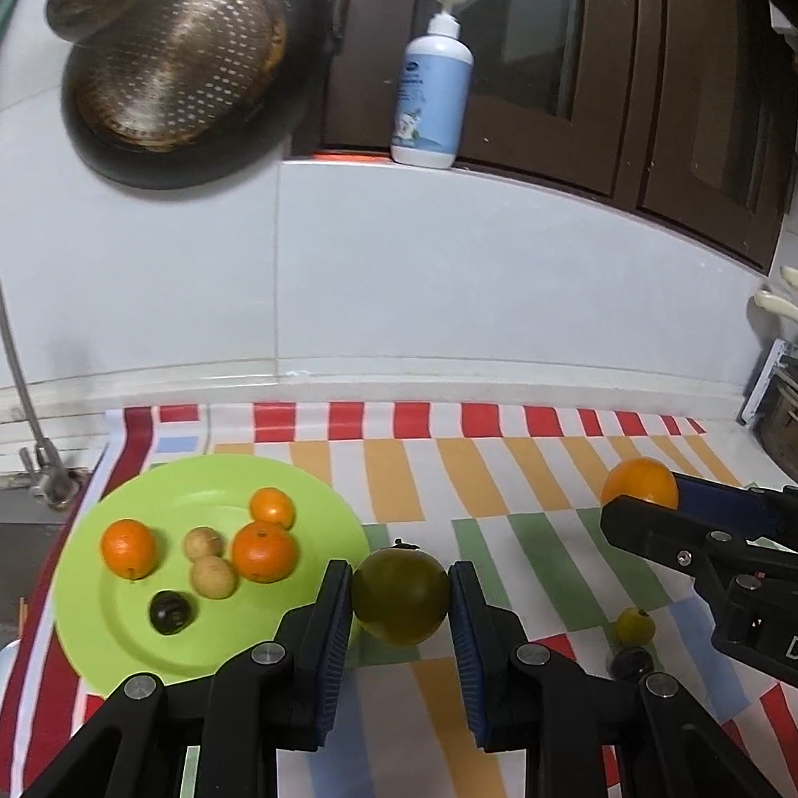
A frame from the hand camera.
1. If the image were flipped only top to bottom, which side of the small yellow-green fruit at (634, 624) would the dark plum be on, right or left?
left
2. Picture this frame reflected across its horizontal center line. On which side of the dark plum, right or left, does the small yellow-green fruit at (634, 624) land?
right
